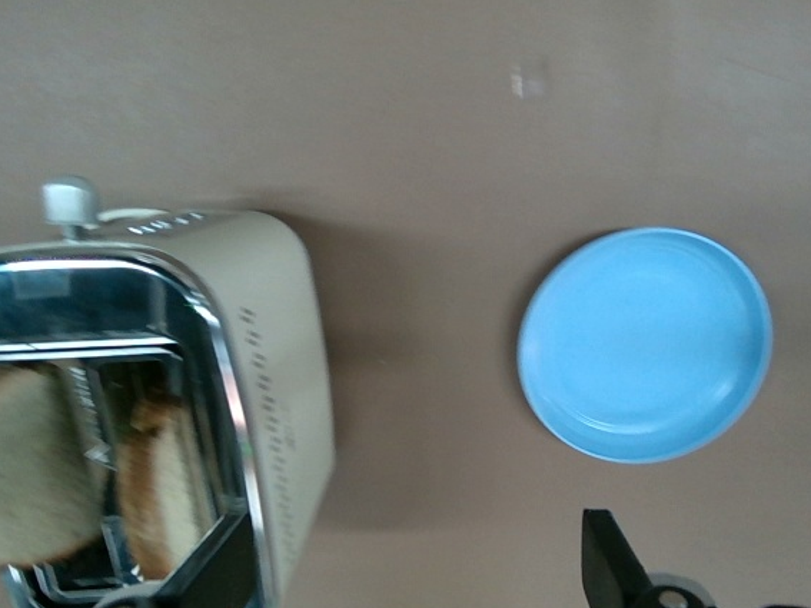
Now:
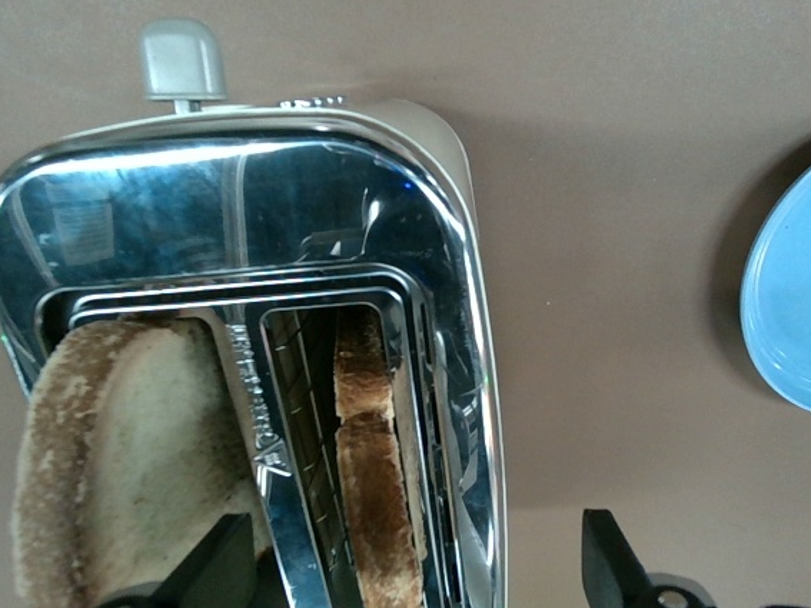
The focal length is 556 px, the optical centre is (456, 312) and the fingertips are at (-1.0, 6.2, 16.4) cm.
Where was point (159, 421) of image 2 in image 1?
[18, 427]
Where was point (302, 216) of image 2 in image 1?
[113, 307]
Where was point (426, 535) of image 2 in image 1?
[197, 511]
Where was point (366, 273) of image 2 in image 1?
[156, 342]
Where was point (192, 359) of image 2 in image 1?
[51, 390]
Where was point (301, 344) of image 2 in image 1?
[136, 382]
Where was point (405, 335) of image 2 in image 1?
[184, 380]
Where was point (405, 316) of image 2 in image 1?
[184, 369]
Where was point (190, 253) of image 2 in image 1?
[45, 325]
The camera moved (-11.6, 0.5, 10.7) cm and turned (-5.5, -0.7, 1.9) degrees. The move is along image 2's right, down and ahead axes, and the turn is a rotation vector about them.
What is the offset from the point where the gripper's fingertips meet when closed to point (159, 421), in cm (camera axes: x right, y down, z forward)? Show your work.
In image 1: (18, 427)
Lens distortion: small
Without the rotation = (18, 427) rotated by (5.5, 0.7, -1.9) degrees = (39, 385)
Disparity in x = 39 - 159 = -120 px
Pixels from centre = 39 - 456 = -417 px
Depth = (focal length × move right - pixels from centre × move ahead) / disparity = (556 × (-11.6) - (-417) × 10.7) / (-120) = (-6449.6 - (-4461.9)) / (-120) = -1987.7 / (-120) = 16.6 cm
Right of the camera = (x - centre x) × depth / focal length = (159 - 456) × 16.6 / 556 = -8.9 cm
Down from the camera = (y - centre y) × depth / focal length = (421 - 312) × 16.6 / 556 = 3.3 cm
From the fingertips = (right, down, depth) - fingertips = (-8.9, 3.3, 16.6) - (-1.0, 6.2, 16.4) = (-7.9, -2.9, 0.2) cm
Is that point where the fingertips would close? no
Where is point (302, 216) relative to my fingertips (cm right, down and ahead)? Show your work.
In image 1: (113, 307)
Lens distortion: small
Without the rotation = (113, 307) rotated by (5.5, 0.7, -1.9) degrees = (120, 265)
Disparity in x = 120 - 302 = -182 px
Pixels from centre = 120 - 456 = -336 px
Depth = (focal length × move right - pixels from centre × move ahead) / disparity = (556 × (-11.6) - (-336) × 10.7) / (-182) = (-6449.6 - (-3595.2)) / (-182) = -2854.4 / (-182) = 15.7 cm
Right of the camera = (x - centre x) × depth / focal length = (302 - 456) × 15.7 / 556 = -4.3 cm
Down from the camera = (y - centre y) × depth / focal length = (216 - 312) × 15.7 / 556 = -2.7 cm
From the fingertips = (right, down, depth) - fingertips = (-4.3, -2.7, 15.7) - (-1.0, 6.2, 16.4) = (-3.3, -8.9, -0.7) cm
Is that point where the fingertips would close? no
